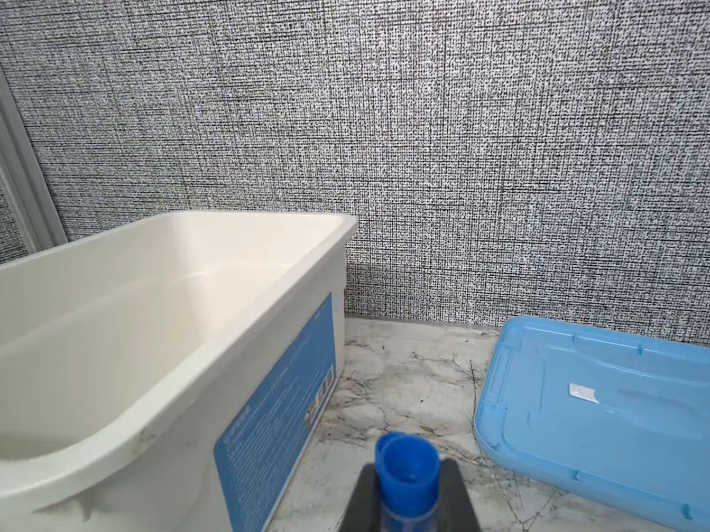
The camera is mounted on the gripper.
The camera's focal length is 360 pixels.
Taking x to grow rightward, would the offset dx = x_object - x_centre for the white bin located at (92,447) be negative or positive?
negative
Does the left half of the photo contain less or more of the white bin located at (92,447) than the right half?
more
